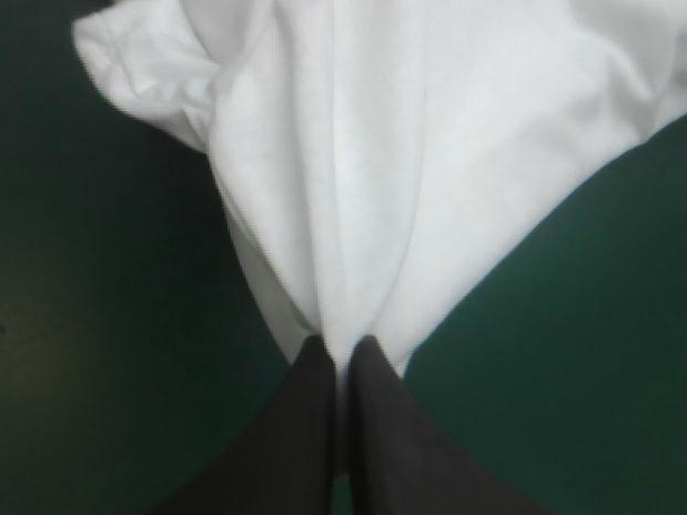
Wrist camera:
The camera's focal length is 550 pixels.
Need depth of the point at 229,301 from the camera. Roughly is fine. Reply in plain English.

Relative to the camera, the point at 229,301 sits at a depth of 9 in.

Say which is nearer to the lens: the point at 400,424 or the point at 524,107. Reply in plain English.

Depth-wise, of the point at 400,424 and the point at 524,107, the nearer is the point at 400,424.

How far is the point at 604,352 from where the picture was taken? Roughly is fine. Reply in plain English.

The point at 604,352 appears at a camera distance of 10 in.

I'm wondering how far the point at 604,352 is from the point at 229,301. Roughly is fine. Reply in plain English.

The distance separating the point at 229,301 and the point at 604,352 is roughly 7 in.

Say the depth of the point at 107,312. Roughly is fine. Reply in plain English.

The z-distance from the camera to the point at 107,312 is 8 in.

